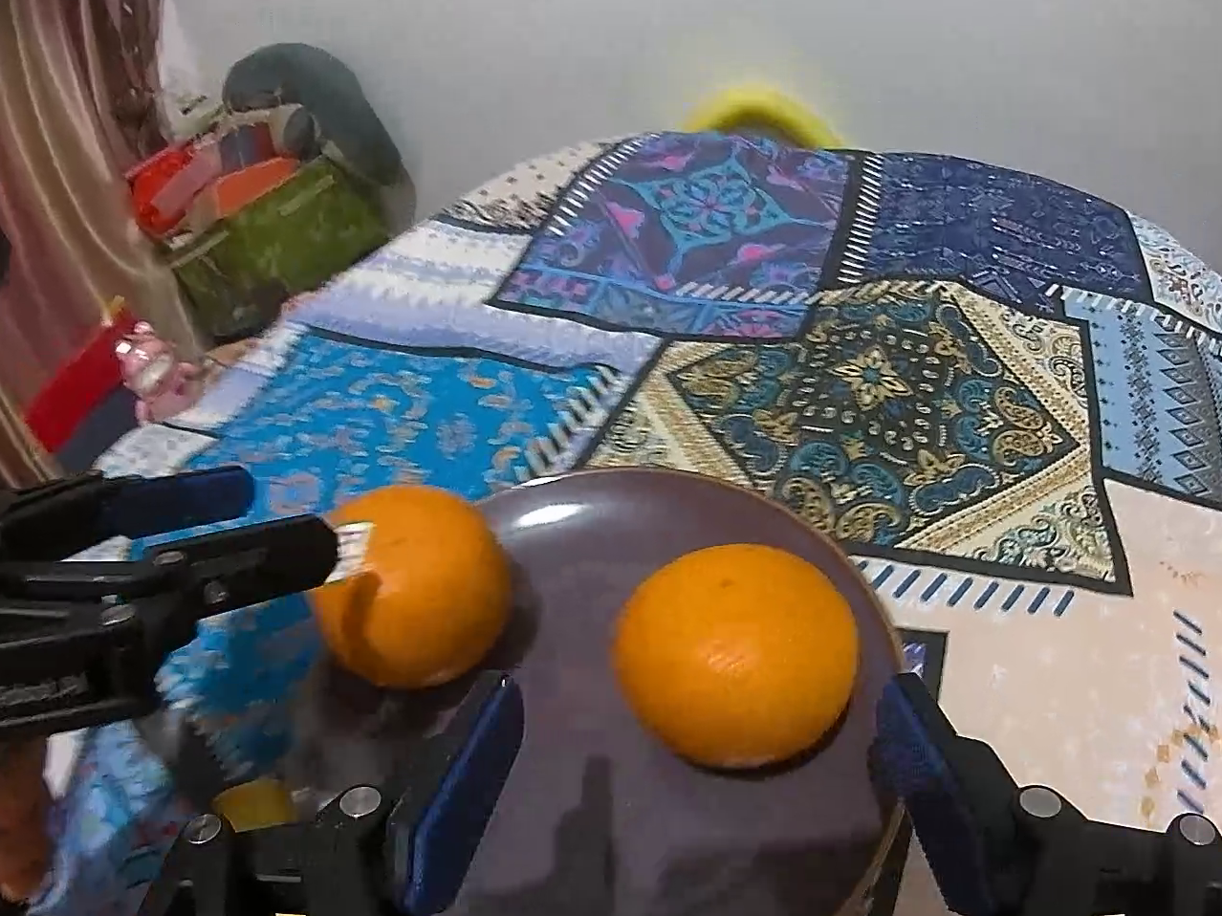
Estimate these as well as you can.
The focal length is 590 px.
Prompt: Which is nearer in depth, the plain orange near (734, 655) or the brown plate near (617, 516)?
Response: the plain orange

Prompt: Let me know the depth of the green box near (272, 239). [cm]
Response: 94.5 cm

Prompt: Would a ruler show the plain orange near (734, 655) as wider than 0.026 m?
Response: yes

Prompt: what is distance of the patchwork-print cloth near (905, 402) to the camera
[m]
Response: 0.252 m

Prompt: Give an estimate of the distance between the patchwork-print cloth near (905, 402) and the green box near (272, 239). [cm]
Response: 139.0 cm

